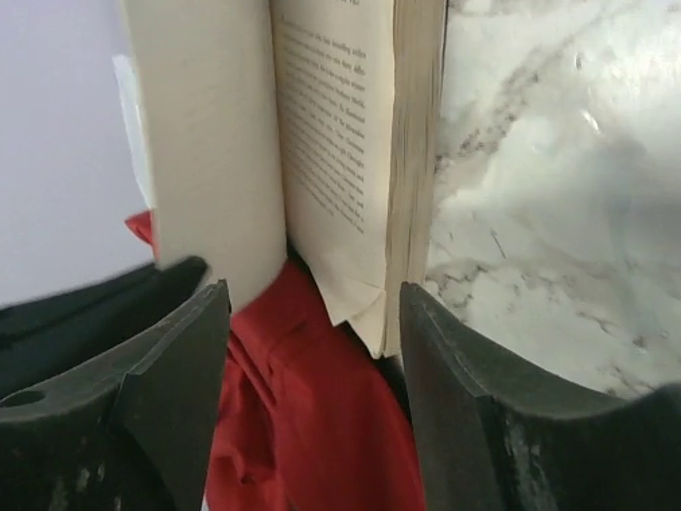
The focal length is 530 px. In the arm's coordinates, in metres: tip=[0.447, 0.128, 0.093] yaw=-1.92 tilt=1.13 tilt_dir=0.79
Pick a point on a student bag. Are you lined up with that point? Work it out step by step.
Student bag: pixel (304, 437)
Where the gripper would land if lowered straight down: (514, 230)
Error right in the picture ≈ -0.053 m
Error up in the picture ≈ -0.123 m
Picture right, in the arm's axes = (cos(yaw), sin(yaw)) = (cos(-1.92), sin(-1.92)) = (-0.342, -0.940)
Picture up, in the arm's axes = (-sin(yaw), cos(yaw)) = (0.940, -0.342)
Move = error right × picture right + error up × picture up = -0.053 × (-0.342, -0.940) + (-0.123) × (0.940, -0.342) = (-0.097, 0.092) m
Target = tip + move = (0.447, 0.128) + (-0.097, 0.092) = (0.350, 0.220) m
Distance to move = √((-0.097)² + 0.092²) = 0.134 m
Lined up (within 0.02 m)? 0.134 ≥ 0.02, so no
